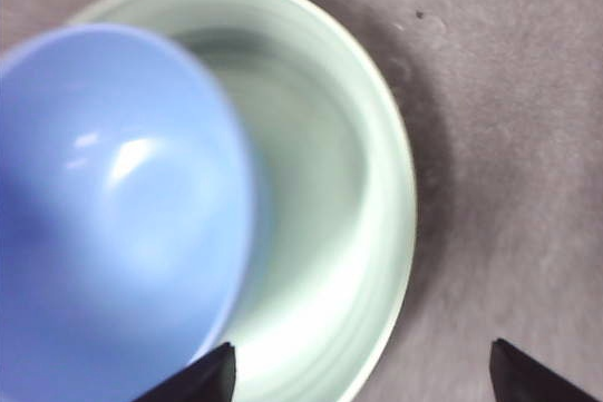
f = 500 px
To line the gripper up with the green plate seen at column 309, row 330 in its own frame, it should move 0.022 m to the left and 0.035 m down.
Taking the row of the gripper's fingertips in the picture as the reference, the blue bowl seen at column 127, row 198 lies above it.
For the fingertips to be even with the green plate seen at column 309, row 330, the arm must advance 0.070 m.
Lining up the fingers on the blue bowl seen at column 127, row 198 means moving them 0.107 m to the left and 0.005 m up.
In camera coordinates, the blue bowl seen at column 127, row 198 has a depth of 0.229 m.
